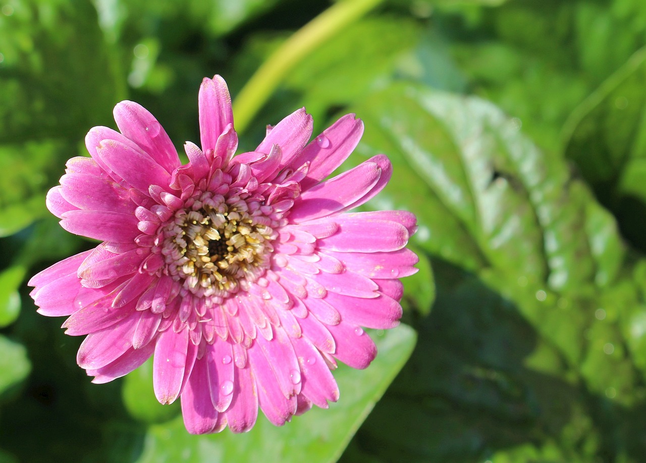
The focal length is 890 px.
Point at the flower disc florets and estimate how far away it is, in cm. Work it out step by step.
Location: (218, 243)
Endpoints: (166, 266), (274, 220)
Size in pixels = √((274 − 166)² + (266 − 220)²) = 117 px
Real size ≈ 2.5 cm
Depth = focal length × real size ÷ size in pixels = 890 × 2.5 ÷ 117 = 19.0 cm
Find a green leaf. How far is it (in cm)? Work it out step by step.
Location: (494, 205)
Endpoints: (376, 94), (589, 294)
Size in pixels = √((589 − 376)² + (294 − 94)²) = 292 px
Real size ≈ 8.0 cm
Depth = focal length × real size ÷ size in pixels = 890 × 8.0 ÷ 292 = 24.4 cm
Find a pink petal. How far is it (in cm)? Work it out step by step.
Location: (378, 263)
Endpoints: (322, 254), (416, 263)
Size in pixels = √((416 − 322)² + (263 − 254)²) = 94 px
Real size ≈ 1.9 cm
Depth = focal length × real size ÷ size in pixels = 890 × 1.9 ÷ 94 = 18.0 cm
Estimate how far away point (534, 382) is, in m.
0.23
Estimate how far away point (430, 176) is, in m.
0.24
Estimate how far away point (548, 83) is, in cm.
27.3
